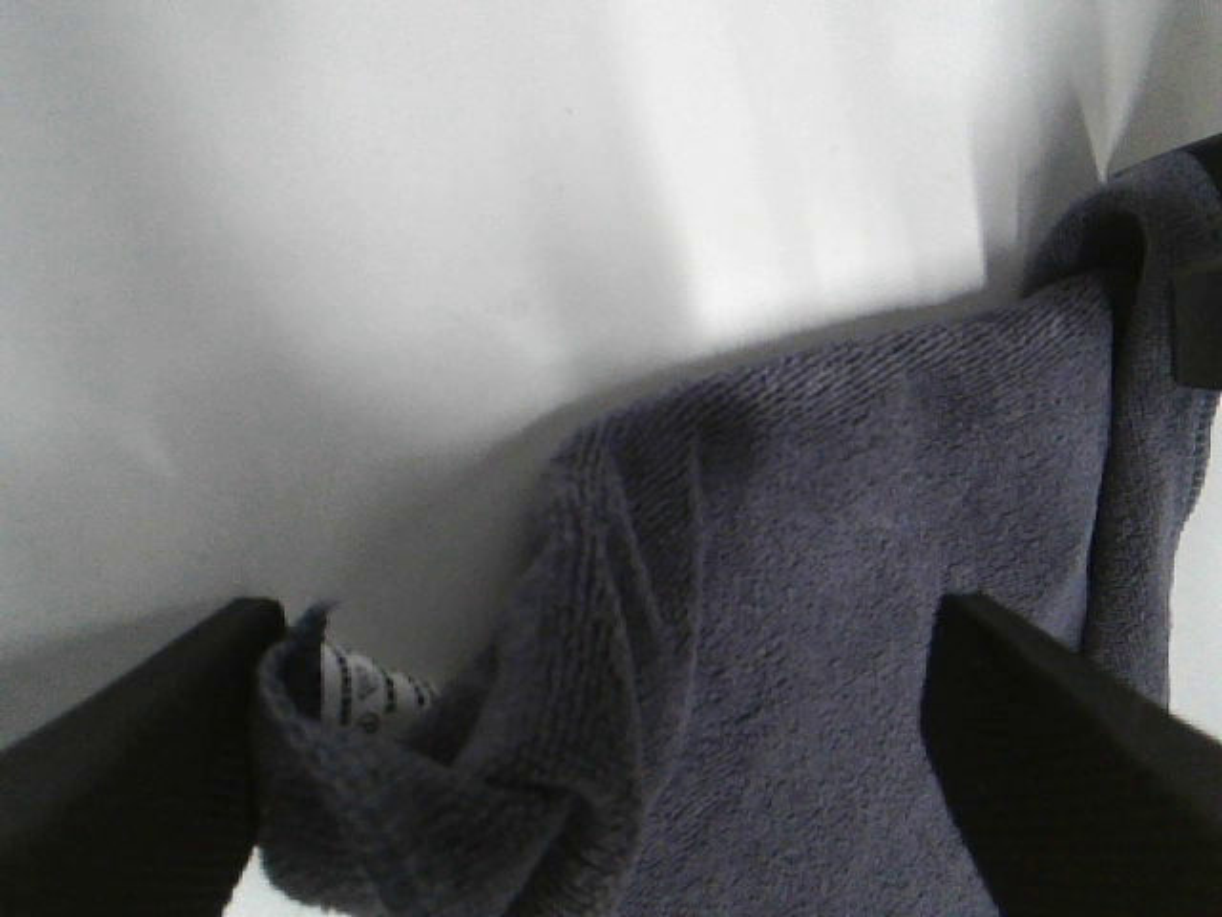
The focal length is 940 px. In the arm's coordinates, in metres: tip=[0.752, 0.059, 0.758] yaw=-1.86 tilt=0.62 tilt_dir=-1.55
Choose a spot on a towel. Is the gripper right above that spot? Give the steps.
Towel: at (804, 554)
Where the gripper would land: (557, 632)
Offset right in the picture ≈ 0.063 m
Offset up in the picture ≈ -0.004 m
Picture right, in the arm's axes = (cos(yaw), sin(yaw)) = (cos(-1.86), sin(-1.86)) = (-0.285, -0.958)
Picture up, in the arm's axes = (-sin(yaw), cos(yaw)) = (0.958, -0.285)
Move = offset right × picture right + offset up × picture up = 0.063 × (-0.285, -0.958) + (-0.004) × (0.958, -0.285) = (-0.022, -0.059) m
Target = tip + move = (0.752, 0.059) + (-0.022, -0.059) = (0.730, 0.000) m
Length of the move = √((-0.022)² + (-0.059)²) = 0.063 m
Lined up (within 0.02 m)? 0.063 ≥ 0.02, so no
